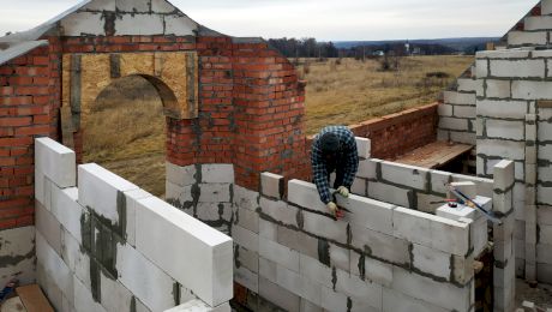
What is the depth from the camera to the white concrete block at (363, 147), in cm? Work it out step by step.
Opposite edges: (363, 137), (363, 158)
Real size across the view ≈ 27.2 cm
Apparent size = 158 - 137 = 21 px
Focal length ≈ 500 px
Depth = focal length × real size / apparent size = 500 × 27.2 / 21 = 647.6 cm
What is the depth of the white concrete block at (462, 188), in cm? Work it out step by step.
Opposite edges: (448, 183), (477, 194)
Real size across the view ≈ 30.7 cm
Apparent size = √((477 - 448)² + (194 - 183)²) = 31 px
Depth = focal length × real size / apparent size = 500 × 30.7 / 31 = 495.2 cm
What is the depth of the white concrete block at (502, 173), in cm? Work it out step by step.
Opposite edges: (503, 159), (503, 192)
Real size across the view ≈ 33.2 cm
Apparent size = 192 - 159 = 33 px
Depth = focal length × real size / apparent size = 500 × 33.2 / 33 = 503.0 cm
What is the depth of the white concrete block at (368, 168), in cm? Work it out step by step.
Opposite edges: (356, 172), (380, 172)
Real size across the view ≈ 29.5 cm
Apparent size = 380 - 356 = 24 px
Depth = focal length × real size / apparent size = 500 × 29.5 / 24 = 614.6 cm
